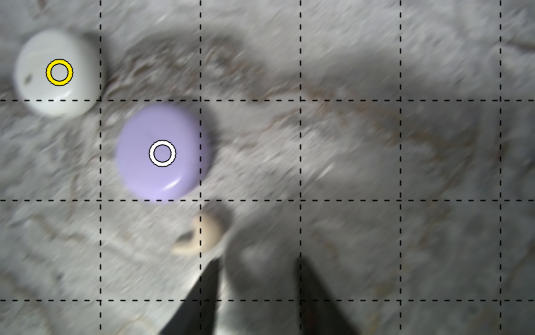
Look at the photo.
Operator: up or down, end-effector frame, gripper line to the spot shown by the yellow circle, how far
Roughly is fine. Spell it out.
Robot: Up: eighty-three millimetres.
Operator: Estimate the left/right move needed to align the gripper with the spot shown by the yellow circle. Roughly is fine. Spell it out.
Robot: Left: one hundred ten millimetres.
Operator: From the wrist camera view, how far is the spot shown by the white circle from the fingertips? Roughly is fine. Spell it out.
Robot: Seventy-two millimetres.
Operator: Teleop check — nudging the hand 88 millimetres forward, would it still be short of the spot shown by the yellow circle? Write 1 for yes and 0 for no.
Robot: 0
